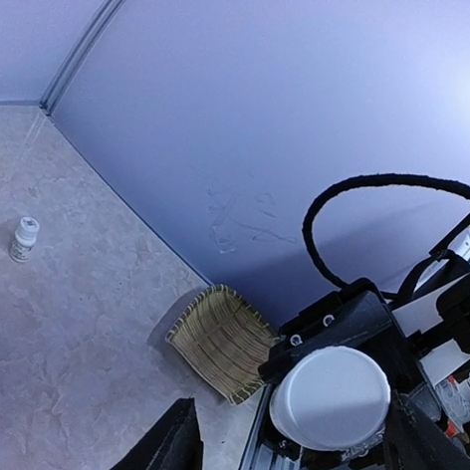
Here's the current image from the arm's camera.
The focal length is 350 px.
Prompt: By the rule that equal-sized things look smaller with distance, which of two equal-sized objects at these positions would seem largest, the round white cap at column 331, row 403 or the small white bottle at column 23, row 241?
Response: the round white cap

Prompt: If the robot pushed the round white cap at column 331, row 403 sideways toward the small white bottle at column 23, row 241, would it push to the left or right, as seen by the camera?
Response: left

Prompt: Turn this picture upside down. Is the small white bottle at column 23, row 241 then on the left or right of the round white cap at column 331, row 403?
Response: right

